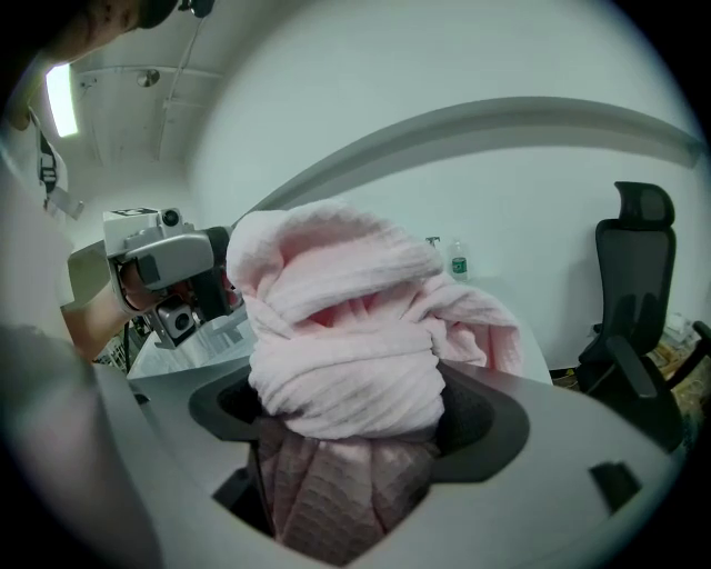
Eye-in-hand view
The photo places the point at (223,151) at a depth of 1047 millimeters.
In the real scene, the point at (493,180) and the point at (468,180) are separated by 107 millimeters, point to point.
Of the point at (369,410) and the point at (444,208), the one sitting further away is the point at (444,208).
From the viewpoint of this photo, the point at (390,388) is 55 millimeters away.
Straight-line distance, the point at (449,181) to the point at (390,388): 823 millimeters.
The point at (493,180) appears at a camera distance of 500 millimeters.
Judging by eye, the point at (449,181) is 600 millimeters from the camera.
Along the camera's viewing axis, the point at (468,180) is 558 millimeters out.
